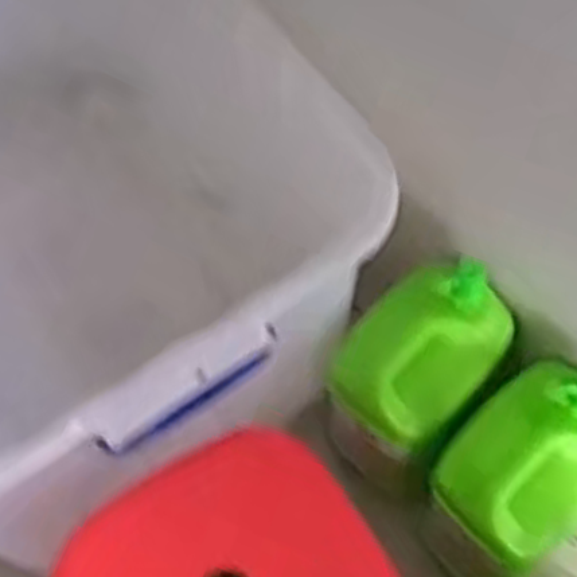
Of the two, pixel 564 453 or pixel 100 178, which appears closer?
pixel 564 453

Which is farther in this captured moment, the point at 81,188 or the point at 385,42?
the point at 81,188

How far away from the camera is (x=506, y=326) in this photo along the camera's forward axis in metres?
1.09

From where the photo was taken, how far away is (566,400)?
40.27 inches

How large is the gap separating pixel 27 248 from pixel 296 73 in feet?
2.04

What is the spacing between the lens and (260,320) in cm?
89.8

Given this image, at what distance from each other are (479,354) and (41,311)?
2.180 ft

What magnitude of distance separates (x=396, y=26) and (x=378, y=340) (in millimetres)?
324

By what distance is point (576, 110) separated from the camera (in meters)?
0.95

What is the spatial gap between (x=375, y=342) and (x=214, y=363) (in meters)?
0.24

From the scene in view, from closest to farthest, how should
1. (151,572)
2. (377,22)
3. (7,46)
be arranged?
(151,572), (377,22), (7,46)

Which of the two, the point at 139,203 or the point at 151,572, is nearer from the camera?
the point at 151,572

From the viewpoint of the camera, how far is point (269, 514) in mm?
906

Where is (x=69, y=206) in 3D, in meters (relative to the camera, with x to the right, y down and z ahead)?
(-0.309, -0.118, 1.470)

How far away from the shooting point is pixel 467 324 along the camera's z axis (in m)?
1.06

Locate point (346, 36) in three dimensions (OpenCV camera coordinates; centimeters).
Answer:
(5.9, -25.8, 103.3)

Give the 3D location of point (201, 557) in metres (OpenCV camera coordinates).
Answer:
(-0.072, 0.223, 0.910)

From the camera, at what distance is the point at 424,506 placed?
3.906 ft

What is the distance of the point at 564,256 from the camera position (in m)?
1.04

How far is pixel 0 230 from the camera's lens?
4.736 ft

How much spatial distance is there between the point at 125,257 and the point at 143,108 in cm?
21.5

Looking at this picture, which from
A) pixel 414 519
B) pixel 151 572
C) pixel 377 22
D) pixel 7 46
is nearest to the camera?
pixel 151 572

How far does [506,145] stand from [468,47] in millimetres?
111
